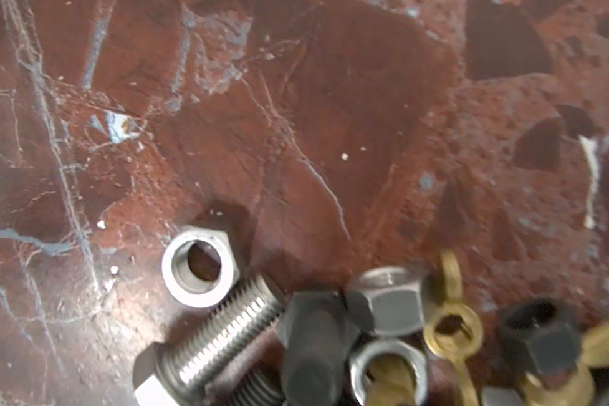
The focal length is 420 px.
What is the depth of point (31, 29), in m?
0.146
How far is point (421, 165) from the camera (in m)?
0.136
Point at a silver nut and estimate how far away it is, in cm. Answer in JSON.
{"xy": [389, 295], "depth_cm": 11.7}
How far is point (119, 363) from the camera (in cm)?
15.1
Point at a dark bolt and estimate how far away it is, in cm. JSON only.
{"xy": [318, 334], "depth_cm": 11.6}
